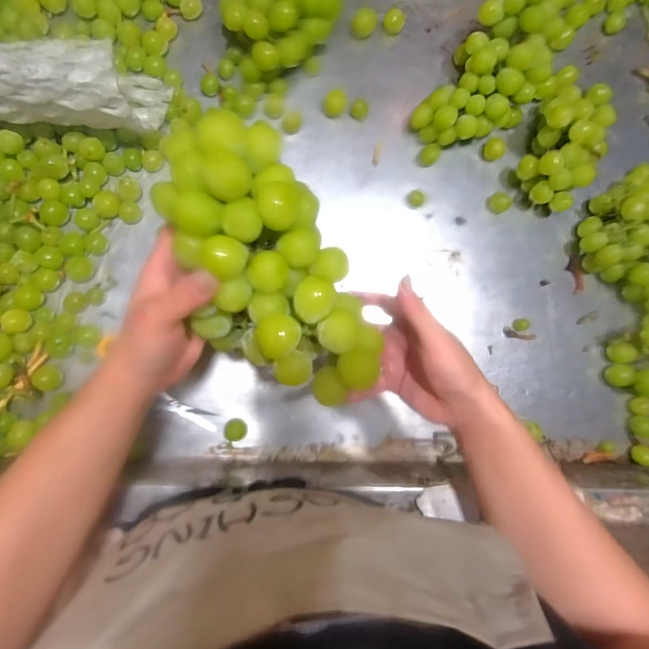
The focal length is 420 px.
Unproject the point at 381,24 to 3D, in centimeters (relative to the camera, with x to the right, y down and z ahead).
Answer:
(7.1, -38.3, 51.0)

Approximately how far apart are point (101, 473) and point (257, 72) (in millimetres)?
432

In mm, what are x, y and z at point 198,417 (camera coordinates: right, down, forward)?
(-139, 100, 456)

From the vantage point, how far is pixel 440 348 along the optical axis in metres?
0.310

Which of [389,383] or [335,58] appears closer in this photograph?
[389,383]

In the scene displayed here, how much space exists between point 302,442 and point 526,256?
35.1 cm

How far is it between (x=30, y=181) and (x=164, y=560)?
42.2 cm

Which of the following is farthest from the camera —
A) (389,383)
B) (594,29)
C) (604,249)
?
(594,29)

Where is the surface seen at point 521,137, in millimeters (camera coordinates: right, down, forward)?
(240, -233, 515)

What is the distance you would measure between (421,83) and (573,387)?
0.419 metres

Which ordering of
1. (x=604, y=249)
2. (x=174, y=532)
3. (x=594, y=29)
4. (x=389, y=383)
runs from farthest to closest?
(x=594, y=29) > (x=604, y=249) > (x=389, y=383) > (x=174, y=532)

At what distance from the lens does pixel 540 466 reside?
12.60 inches

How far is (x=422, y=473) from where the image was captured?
44.0 cm

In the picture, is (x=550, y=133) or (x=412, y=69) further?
(x=412, y=69)

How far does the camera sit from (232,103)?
47.7 cm

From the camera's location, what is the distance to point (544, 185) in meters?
0.478

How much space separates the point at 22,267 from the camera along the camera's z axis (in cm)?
42.9

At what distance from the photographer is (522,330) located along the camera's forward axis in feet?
1.656

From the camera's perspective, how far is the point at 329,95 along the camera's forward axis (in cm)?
50.0

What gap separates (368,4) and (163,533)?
60.6 cm

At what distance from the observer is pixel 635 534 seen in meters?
1.527

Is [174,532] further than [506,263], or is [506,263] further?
[506,263]

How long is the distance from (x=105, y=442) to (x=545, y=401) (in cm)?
47.2
